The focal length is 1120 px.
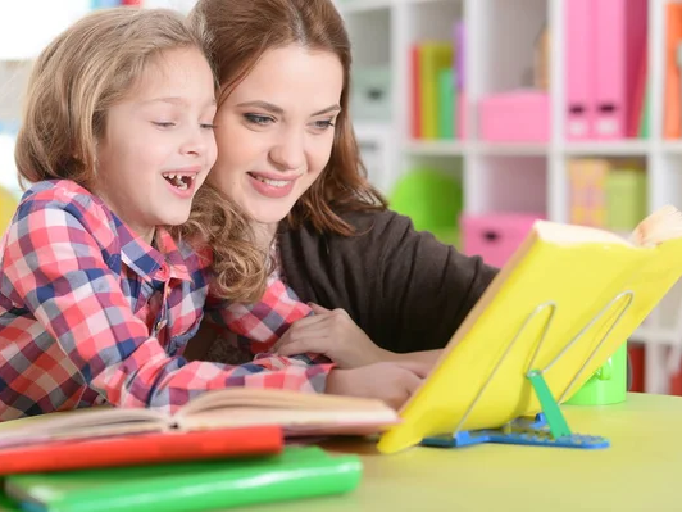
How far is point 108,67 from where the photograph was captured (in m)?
1.20

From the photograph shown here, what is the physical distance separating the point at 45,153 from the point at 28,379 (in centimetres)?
26

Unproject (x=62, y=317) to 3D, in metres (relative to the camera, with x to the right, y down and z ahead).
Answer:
(-0.26, 0.06, 1.03)

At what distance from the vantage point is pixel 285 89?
1.40 m

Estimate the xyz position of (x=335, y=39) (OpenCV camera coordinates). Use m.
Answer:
(-0.01, -0.29, 1.47)

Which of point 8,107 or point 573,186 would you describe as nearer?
point 8,107

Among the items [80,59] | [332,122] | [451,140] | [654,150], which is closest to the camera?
[80,59]

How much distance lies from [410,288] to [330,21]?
0.37m

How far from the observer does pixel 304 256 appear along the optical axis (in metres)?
1.52

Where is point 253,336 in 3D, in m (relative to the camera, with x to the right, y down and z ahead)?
(-0.11, 0.10, 1.38)

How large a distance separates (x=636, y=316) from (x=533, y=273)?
0.92 ft

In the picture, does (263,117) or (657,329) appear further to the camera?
(657,329)

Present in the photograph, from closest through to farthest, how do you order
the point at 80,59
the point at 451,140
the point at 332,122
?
1. the point at 80,59
2. the point at 332,122
3. the point at 451,140

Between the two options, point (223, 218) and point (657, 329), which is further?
point (657, 329)

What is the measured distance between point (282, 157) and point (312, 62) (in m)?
0.13

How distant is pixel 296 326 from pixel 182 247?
0.55ft

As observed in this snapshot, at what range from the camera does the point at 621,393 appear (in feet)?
3.92

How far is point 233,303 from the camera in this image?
4.49 feet

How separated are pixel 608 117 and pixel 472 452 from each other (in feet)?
7.45

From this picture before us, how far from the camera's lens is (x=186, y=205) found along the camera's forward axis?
1251 millimetres

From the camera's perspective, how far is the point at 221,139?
1.42 m

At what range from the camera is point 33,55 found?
4.49 feet

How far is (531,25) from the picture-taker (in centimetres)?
360
